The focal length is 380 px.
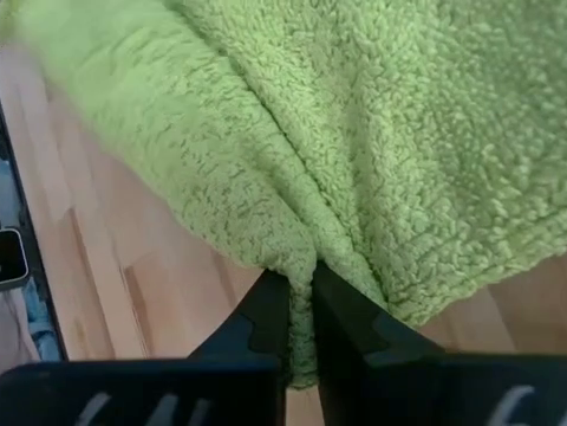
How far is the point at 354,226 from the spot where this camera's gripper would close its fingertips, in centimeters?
2.2

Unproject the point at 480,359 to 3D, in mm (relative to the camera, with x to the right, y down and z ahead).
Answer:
(19, 14, 37)

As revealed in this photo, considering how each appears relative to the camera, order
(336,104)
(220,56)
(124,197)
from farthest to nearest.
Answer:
(124,197) > (220,56) > (336,104)

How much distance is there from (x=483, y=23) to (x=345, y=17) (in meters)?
0.035

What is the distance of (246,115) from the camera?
4.99 inches

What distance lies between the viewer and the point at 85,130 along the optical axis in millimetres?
221

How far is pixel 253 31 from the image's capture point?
126 millimetres

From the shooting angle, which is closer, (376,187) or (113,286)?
(376,187)

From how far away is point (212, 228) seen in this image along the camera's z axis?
0.395ft

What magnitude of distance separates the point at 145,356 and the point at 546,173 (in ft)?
0.656

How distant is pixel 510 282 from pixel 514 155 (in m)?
0.028

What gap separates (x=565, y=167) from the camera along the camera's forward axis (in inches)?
3.11

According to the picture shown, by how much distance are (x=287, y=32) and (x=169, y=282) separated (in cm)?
12.1

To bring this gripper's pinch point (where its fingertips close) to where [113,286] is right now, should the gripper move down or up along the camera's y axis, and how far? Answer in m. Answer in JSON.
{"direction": "down", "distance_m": 0.025}

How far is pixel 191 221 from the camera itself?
12.6 centimetres

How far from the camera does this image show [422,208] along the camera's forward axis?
98mm

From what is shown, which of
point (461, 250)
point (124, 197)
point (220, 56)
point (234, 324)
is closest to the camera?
point (234, 324)

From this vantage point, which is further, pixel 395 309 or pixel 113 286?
pixel 113 286

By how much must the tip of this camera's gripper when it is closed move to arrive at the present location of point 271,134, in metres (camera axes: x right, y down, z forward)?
(-0.009, -0.044, 0.013)

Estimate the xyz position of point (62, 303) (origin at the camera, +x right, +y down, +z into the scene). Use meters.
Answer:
(-0.174, 0.071, 0.291)

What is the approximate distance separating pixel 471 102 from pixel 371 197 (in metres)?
0.033

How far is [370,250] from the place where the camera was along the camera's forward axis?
0.107 m

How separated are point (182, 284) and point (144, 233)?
3.7 cm

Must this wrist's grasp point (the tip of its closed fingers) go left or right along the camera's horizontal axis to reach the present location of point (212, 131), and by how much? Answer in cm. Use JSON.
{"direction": "left", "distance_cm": 2.9}

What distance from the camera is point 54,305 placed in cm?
30.3

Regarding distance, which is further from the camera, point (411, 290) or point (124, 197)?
point (124, 197)

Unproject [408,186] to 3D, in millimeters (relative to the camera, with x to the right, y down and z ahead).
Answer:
(32, -7, 100)
